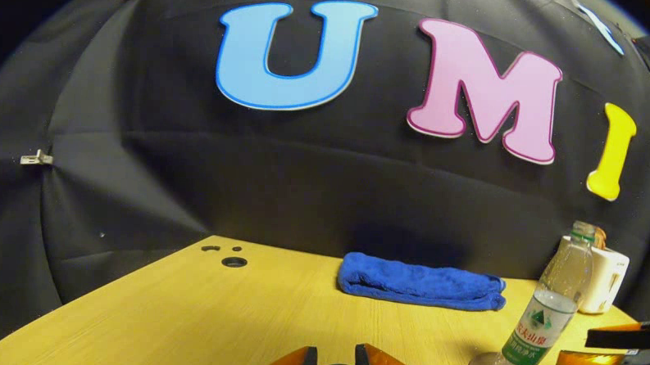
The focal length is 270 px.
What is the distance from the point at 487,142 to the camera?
451mm

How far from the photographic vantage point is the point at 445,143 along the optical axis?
469 millimetres

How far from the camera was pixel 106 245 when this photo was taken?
52.1 cm

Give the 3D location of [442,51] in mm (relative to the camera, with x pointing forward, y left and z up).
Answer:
(422, -221, 308)

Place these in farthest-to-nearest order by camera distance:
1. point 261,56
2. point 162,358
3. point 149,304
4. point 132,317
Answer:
point 261,56 > point 149,304 > point 132,317 > point 162,358

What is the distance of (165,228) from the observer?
1.977 ft

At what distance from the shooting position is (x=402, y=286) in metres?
0.420

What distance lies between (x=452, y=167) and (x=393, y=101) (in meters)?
0.186

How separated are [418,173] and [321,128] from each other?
0.212 meters

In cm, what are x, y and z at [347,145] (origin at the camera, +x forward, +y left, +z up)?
(50.5, -4.2, 8.3)

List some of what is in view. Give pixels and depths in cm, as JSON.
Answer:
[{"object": "bottle", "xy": [547, 311], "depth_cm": 15.9}, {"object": "worktop", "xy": [150, 340], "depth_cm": 20.6}]

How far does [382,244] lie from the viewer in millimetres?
547

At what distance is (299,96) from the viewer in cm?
48.7

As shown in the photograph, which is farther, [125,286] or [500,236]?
[500,236]

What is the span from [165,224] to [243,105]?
1.336 feet

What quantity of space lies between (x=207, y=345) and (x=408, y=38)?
0.652 m

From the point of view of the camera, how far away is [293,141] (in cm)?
52.1

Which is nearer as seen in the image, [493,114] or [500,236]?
[493,114]
